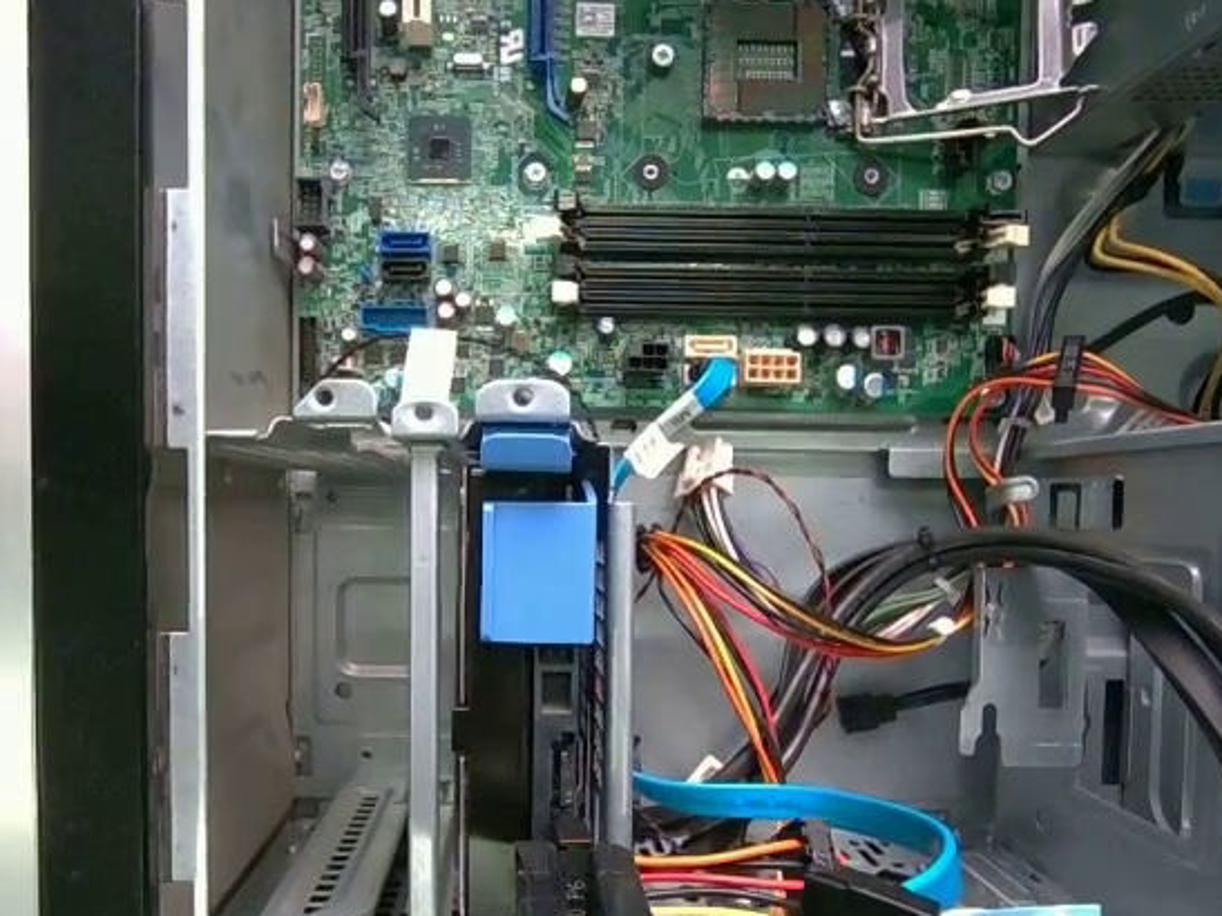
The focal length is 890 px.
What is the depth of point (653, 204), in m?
0.299
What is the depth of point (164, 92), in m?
0.151
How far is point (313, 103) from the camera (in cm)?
29.8
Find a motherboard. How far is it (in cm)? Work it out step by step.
Pixel: (619, 186)
Opposite edges: (296, 205), (1017, 205)
Size in pixels = 1017 - 296 = 721 px
Actual size: about 24.7 cm
Distance = focal length * actual size / size in pixels = 890 * 24.7 / 721 = 30.5 cm
